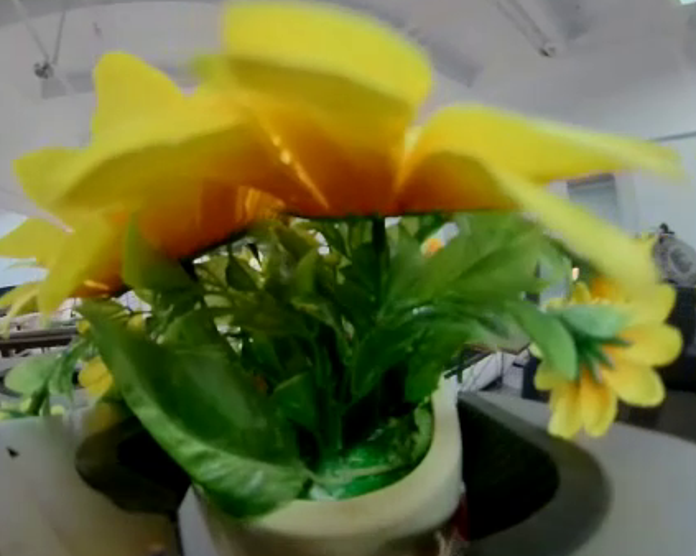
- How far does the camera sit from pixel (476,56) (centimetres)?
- 210 cm
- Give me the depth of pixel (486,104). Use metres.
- 2.49 m
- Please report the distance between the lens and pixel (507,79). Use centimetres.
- 220 cm
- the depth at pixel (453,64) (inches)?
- 88 in
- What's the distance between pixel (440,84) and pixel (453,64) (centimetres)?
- 30 cm
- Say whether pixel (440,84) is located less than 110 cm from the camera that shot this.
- no
